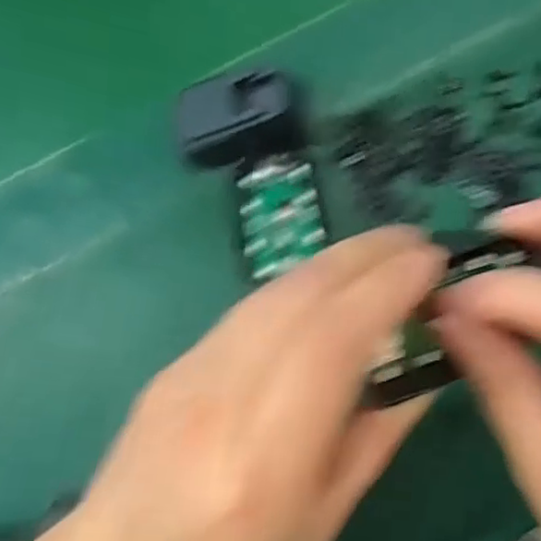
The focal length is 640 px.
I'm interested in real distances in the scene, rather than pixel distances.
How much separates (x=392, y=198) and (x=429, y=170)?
0.085 ft

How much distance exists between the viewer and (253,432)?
0.15 metres

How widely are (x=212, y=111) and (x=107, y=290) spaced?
0.368ft

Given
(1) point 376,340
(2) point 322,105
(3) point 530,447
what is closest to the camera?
(1) point 376,340

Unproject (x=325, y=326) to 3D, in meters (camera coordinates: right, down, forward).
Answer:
(0.014, 0.014, 0.159)

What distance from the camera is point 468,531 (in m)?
0.33

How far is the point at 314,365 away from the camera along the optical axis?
154mm

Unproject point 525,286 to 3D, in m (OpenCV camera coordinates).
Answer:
(0.072, 0.005, 0.171)

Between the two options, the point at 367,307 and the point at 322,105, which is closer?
the point at 367,307

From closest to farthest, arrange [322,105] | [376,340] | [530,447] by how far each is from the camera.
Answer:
1. [376,340]
2. [530,447]
3. [322,105]

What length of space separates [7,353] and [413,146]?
236 mm

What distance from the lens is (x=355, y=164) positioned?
34.4cm

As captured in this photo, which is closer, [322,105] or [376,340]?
[376,340]

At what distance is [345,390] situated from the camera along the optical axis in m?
0.16

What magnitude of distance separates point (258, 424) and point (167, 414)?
0.087 feet

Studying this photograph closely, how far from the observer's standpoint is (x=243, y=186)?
1.091 ft

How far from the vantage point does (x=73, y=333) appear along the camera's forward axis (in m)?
0.37

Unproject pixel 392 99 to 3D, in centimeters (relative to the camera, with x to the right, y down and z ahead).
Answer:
(6.9, -9.5, 34.6)

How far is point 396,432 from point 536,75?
0.24 m

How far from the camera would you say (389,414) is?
19.5 cm

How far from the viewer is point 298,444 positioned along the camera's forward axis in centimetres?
15.0
